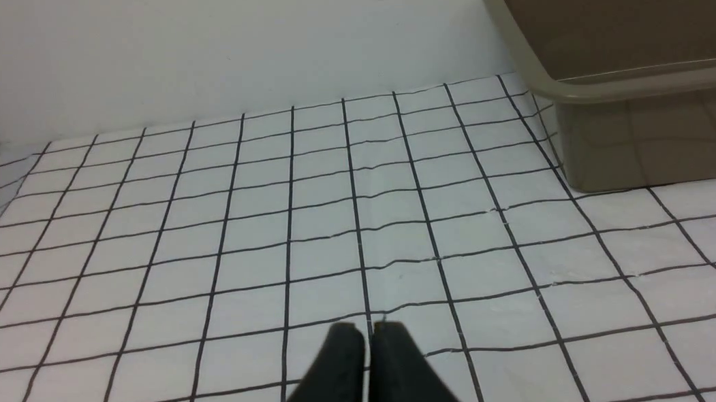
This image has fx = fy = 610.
Input: Estimate the distance from the camera to the olive-grey box @ [631, 145]. Use cm. Number only.
Output: 37.9
Input: Checking: how far is the plain pale wall @ [187, 36] from my camera right now? Use cm. Number only.
Output: 54.5
Input: Can you tell how far pixel [455, 401] is from the camera? Use cm. Number only.
Output: 8.6
Input: Judge whether the white checkered tablecloth @ [255, 233] lies more than 20 centimetres away from the camera. True or false?
Output: True.
Input: Can you tell me whether pixel [605, 189] or pixel [499, 382] is closer to the camera?
Output: pixel [499, 382]
Input: Which has more distance from the camera: pixel [262, 84] or pixel [516, 298]?
Output: pixel [262, 84]
Input: Which of pixel [540, 359] and pixel [221, 331] is at the greater distance from the camera?
Output: pixel [221, 331]
Input: what is distance between the plain pale wall @ [187, 36] and the olive-grey box @ [631, 145]
Use cm. Number only.
Output: 37.5
